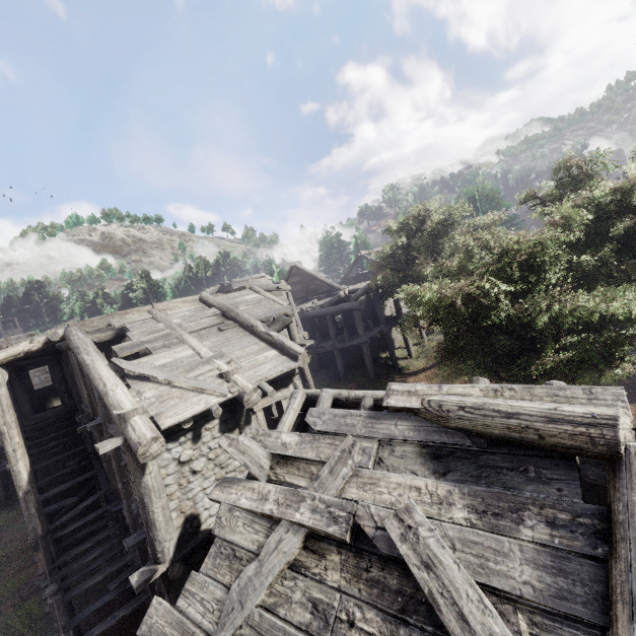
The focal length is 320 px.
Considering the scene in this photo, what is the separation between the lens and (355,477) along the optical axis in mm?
3935

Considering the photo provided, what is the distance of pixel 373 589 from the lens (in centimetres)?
305

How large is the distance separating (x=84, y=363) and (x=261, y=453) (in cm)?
712

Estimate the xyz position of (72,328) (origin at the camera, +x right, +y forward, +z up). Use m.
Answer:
(-7.97, 10.46, -0.33)

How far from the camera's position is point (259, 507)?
167 inches

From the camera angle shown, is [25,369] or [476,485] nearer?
[476,485]

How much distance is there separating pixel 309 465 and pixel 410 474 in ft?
4.61

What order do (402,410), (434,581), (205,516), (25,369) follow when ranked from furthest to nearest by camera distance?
(25,369)
(205,516)
(402,410)
(434,581)

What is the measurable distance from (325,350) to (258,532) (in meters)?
18.5

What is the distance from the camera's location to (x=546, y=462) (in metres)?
3.09

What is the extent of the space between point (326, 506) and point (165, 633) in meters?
2.35

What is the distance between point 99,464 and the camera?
12390 mm

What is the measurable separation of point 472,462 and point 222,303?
10.9 meters

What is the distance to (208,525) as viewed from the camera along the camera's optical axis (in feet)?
25.7

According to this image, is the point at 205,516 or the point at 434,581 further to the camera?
the point at 205,516

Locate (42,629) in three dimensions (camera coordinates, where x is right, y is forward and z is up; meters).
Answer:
(-10.72, 12.60, -12.09)

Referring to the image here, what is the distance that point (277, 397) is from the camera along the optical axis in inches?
389

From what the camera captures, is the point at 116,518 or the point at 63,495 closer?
the point at 116,518

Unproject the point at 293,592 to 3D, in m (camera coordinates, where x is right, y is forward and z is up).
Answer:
(-0.26, 3.37, -2.84)

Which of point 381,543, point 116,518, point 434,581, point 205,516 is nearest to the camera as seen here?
point 434,581

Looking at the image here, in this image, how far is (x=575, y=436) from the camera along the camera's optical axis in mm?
2789

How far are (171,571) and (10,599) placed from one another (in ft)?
48.4

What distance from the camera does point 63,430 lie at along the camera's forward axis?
1297 centimetres
